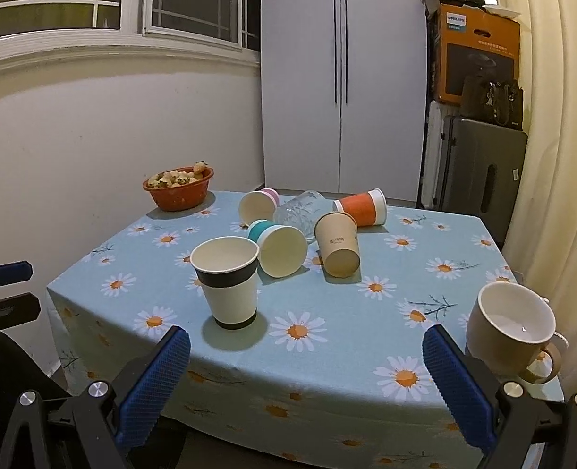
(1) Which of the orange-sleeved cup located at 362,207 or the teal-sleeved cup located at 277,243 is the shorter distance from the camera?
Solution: teal-sleeved cup
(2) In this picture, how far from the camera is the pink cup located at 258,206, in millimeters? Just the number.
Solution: 548
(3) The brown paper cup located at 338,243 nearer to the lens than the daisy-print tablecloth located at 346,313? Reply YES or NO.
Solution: NO
